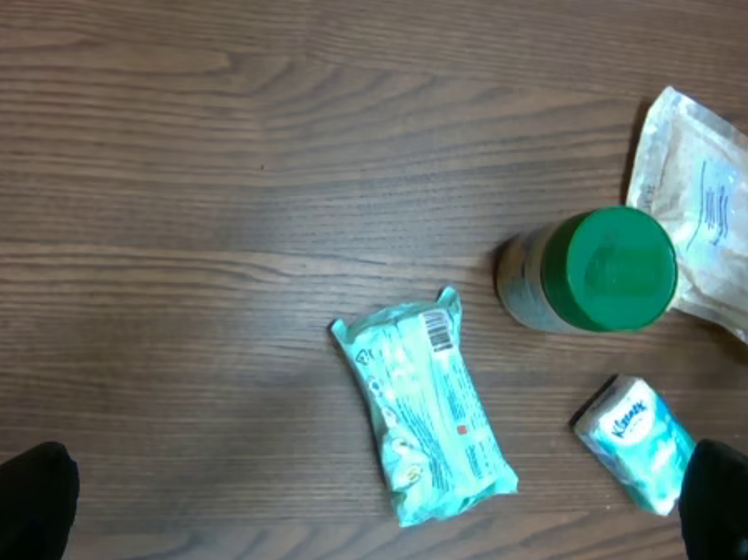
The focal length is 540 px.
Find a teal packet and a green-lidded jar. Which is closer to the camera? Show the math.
Teal packet: at (446, 466), depth ≈ 30.9 cm
Green-lidded jar: at (585, 273), depth ≈ 27.4 cm
Comparison: 27.4 < 30.9
Closer: green-lidded jar
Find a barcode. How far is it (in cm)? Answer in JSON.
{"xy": [434, 318], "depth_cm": 32.1}
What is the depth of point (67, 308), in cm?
30.3
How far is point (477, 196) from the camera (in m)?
0.35
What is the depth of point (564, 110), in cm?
37.2
